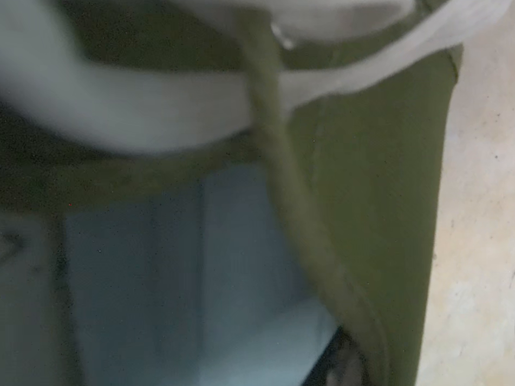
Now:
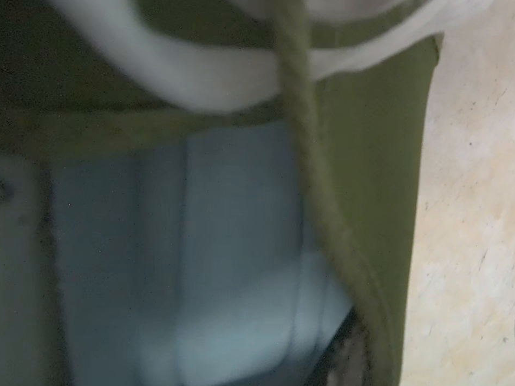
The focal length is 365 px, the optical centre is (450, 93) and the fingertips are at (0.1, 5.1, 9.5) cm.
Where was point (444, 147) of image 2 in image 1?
[468, 162]
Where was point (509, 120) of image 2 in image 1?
out of view
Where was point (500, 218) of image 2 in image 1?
out of view
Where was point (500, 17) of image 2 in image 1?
out of view
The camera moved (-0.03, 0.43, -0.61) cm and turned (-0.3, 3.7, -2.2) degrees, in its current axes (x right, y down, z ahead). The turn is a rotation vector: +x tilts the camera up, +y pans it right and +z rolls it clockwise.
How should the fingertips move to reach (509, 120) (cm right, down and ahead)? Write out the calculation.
In image 1: out of view, so can't triangulate
Estimated depth: about 18.6 cm
Right of the camera = (x - centre x) * depth / focal length = (509 - 450) * 18.6 / 365 = 3.0 cm
Down from the camera = (y - centre y) * depth / focal length = (120 - 93) * 18.6 / 365 = 1.4 cm
Offset = (right, down, depth) - fingertips = (3.0, 1.4, 18.6) - (0.1, 5.1, 9.5) = (2.9, -3.7, 9.1) cm
If I closed now, would that point be between the fingertips? no
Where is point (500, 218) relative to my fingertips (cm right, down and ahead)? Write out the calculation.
In image 1: out of view, so can't triangulate
Estimated depth: about 19.8 cm
Right of the camera: about 2.7 cm
Down from the camera: about 6.3 cm
Offset = (right, down, depth) - fingertips = (2.7, 6.3, 19.8) - (0.1, 5.1, 9.5) = (2.6, 1.2, 10.3) cm
If I closed now, would that point be between the fingertips? no
